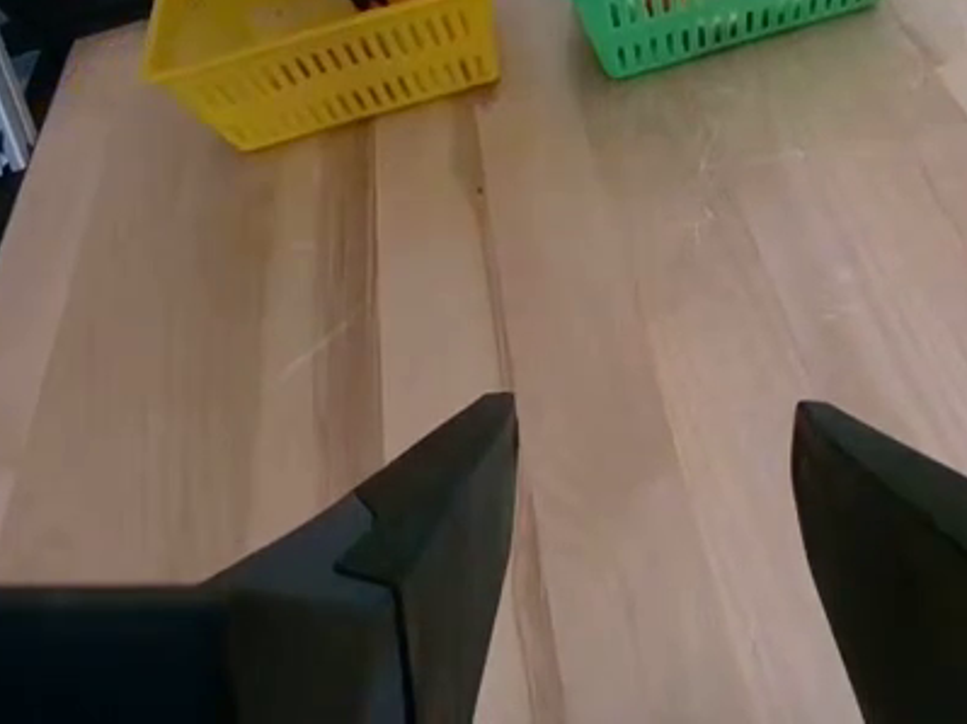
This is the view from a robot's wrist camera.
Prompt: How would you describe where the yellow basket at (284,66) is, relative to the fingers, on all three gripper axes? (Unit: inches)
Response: Left 5.3 inches / up 1.2 inches / forward 9.1 inches.

